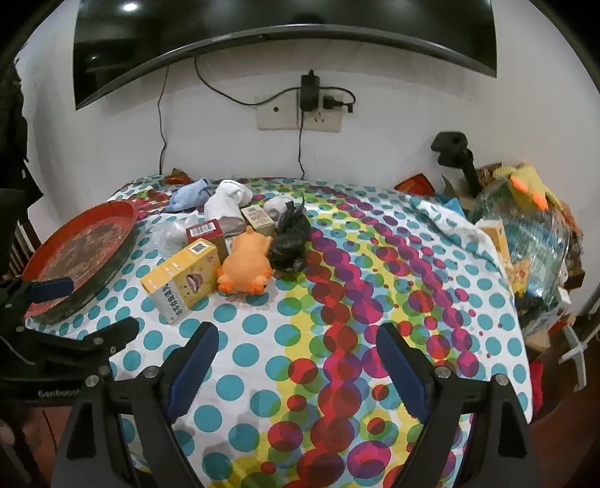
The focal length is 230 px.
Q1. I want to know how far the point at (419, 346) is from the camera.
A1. 19.1 cm

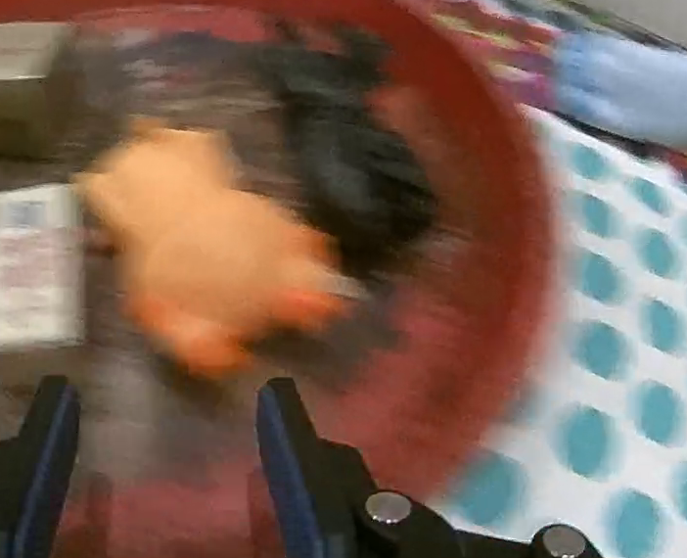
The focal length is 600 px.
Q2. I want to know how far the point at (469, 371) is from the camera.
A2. 18.0 cm

